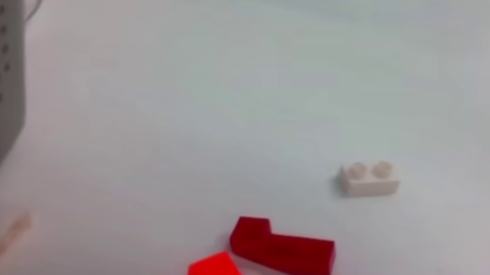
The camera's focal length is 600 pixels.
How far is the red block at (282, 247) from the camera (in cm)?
28.0
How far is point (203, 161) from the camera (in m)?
0.337
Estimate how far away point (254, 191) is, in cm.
32.5
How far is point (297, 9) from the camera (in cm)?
51.5
